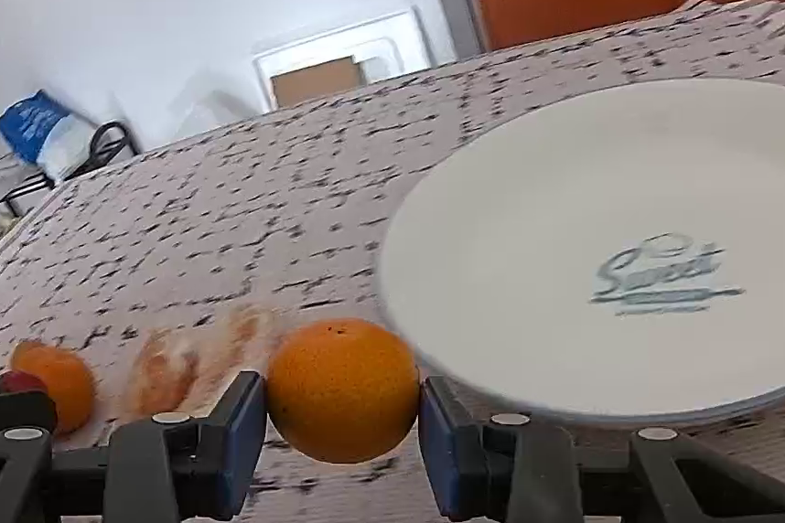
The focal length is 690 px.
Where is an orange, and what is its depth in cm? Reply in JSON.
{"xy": [344, 378], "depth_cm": 12.9}
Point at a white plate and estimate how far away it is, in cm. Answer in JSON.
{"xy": [674, 250], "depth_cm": 24.5}
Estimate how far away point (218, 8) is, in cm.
179.5
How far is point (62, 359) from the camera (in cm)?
28.8
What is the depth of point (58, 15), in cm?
187.7
